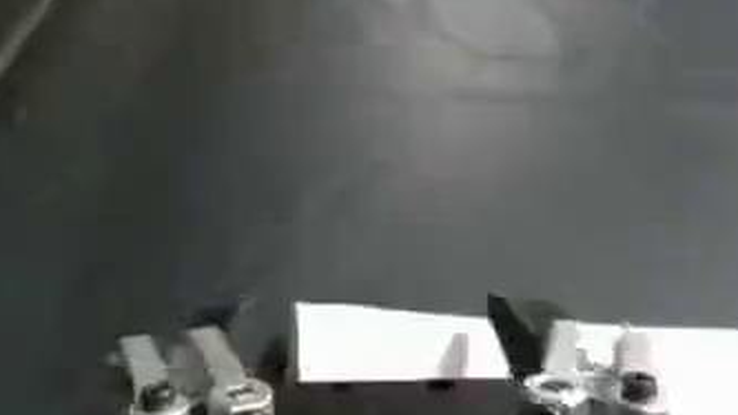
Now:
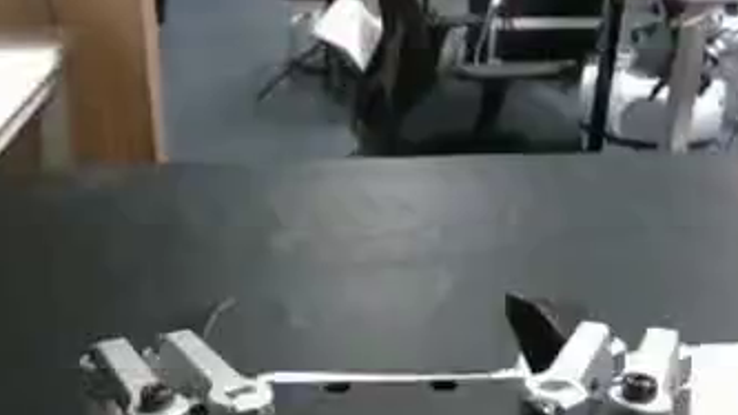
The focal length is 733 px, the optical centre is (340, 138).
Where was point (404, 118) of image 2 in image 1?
out of view
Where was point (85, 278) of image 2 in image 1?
[364, 72]
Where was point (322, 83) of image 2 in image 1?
out of view
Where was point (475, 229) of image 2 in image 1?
out of view
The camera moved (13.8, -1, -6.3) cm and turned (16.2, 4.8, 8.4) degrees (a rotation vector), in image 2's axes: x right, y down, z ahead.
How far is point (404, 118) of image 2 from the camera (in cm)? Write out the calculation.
Same point in image 1: out of view, so can't triangulate
Depth ~ 177.7 cm
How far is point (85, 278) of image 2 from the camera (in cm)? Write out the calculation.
Same point in image 1: (364, 72)
Lens distortion: small
With the camera's turn undone = (364, 72) rotated by (-16.2, -4.8, -8.4) degrees = (308, 282)
Parallax in x = 308 - 85 = 223 px
Pixels from centre = 308 - 340 = -32 px
Depth = (focal length * move right - pixels from centre * move ahead) / parallax = (733 * 13.8 - (-32) * (-6.3)) / 223 = (10115.4 - 201.6) / 223 = 9913.8 / 223 = 44.5 cm
